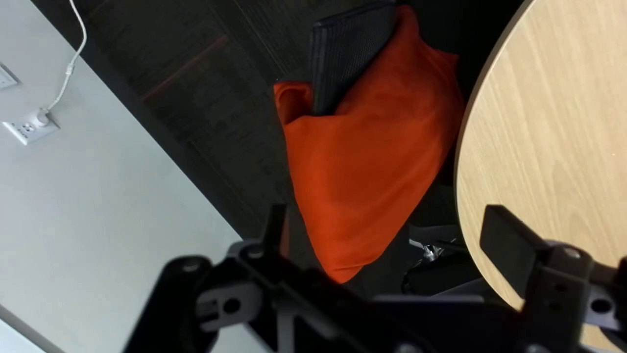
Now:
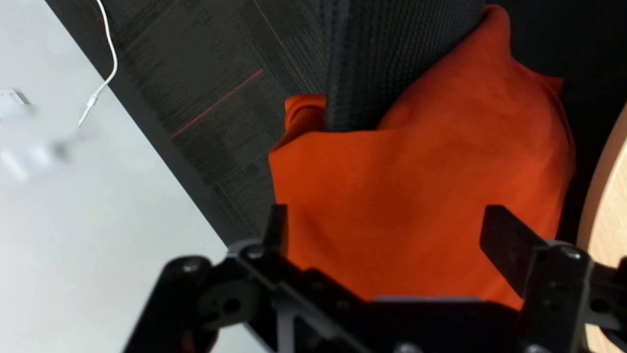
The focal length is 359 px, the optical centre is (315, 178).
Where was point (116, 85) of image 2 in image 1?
[85, 52]
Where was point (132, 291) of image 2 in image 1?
[133, 234]
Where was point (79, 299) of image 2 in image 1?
[93, 242]
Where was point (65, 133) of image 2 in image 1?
[50, 100]
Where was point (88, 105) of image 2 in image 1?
[67, 73]
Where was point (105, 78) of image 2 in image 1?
[76, 48]
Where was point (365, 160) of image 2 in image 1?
[329, 129]
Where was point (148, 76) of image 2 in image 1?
[114, 42]
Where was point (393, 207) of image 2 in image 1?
[342, 149]
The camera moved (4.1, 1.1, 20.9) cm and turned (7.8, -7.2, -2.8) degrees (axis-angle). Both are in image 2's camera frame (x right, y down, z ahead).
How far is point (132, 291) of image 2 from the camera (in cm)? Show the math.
In image 1: (133, 234)
Lens distortion: small
Without the rotation = (133, 234) rotated by (-7.8, 7.2, 2.8) degrees = (179, 273)
Parallax in x = 179 − 132 = 47 px
Pixels from centre = 179 − 315 = -136 px
Depth = (focal length × move right − pixels from centre × move ahead) ÷ parallax = (359 × 4.1 − (-136) × 20.9) ÷ 47 = (1471.9 − (-2842.4)) ÷ 47 = 4314.3 ÷ 47 = 91.8 cm
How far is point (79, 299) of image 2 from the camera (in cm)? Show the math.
In image 1: (93, 242)
Lens distortion: small
Without the rotation = (93, 242) rotated by (-7.8, 7.2, 2.8) degrees = (142, 278)
Parallax in x = 142 − 79 = 63 px
Pixels from centre = 142 − 315 = -173 px
Depth = (focal length × move right − pixels from centre × move ahead) ÷ parallax = (359 × 4.1 − (-173) × 20.9) ÷ 63 = (1471.9 − (-3615.7)) ÷ 63 = 5087.6 ÷ 63 = 80.8 cm
